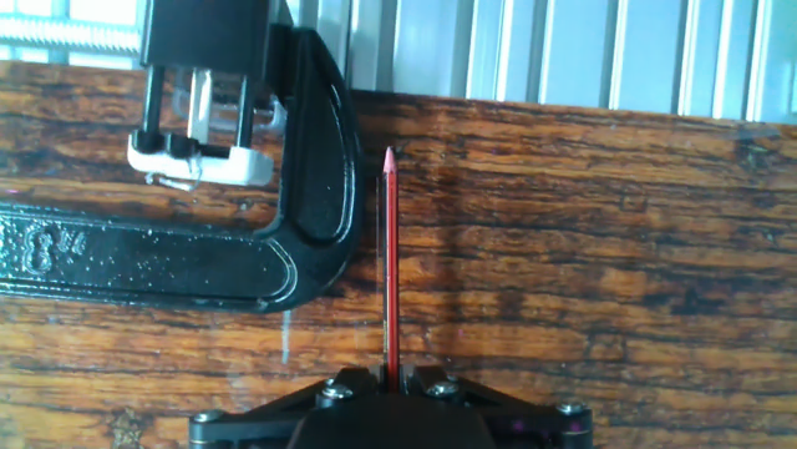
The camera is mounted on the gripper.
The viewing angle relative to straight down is 5°.
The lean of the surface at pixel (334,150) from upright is 84°.
